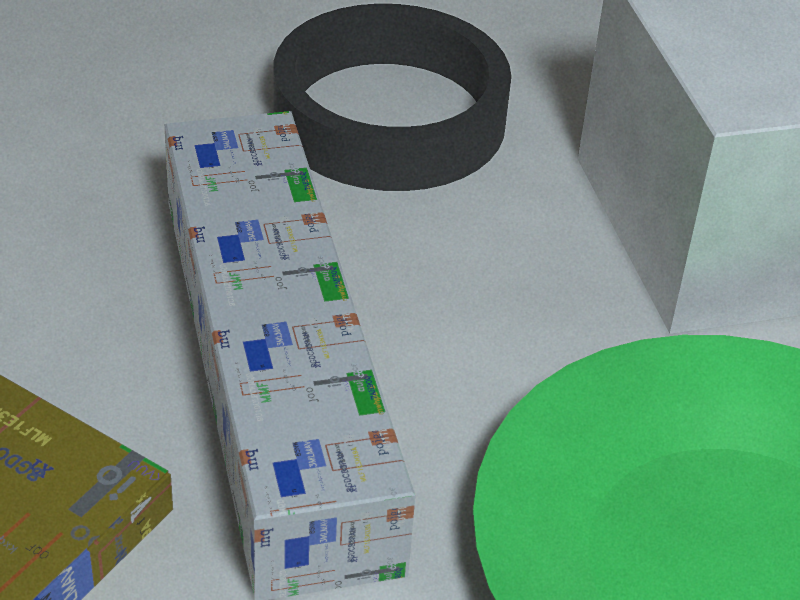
Prompt: Distance of the box at (285, 362) from the lens?
a: 49.1 cm b: 24.2 cm
Response: a

Prompt: camera to the point at (509, 516) distance pls
a: 48.1 cm b: 232.1 cm c: 105.6 cm
Response: a

Prompt: Please identify which of the point at (82, 263) and the point at (279, 548) is nearest the camera.
a: the point at (82, 263) b: the point at (279, 548)
Response: b

Prompt: Depth-wise, which is further back, the point at (127, 121) or the point at (469, 557)?
a: the point at (127, 121) b: the point at (469, 557)
Response: a

Prompt: Is the point at (68, 571) out past 100 cm from the camera?
a: Yes b: No
Response: b

Prompt: How far into the scene is the point at (593, 146), counting from the camera?
a: 138.8 cm b: 92.5 cm c: 61.6 cm d: 41.0 cm
Response: c

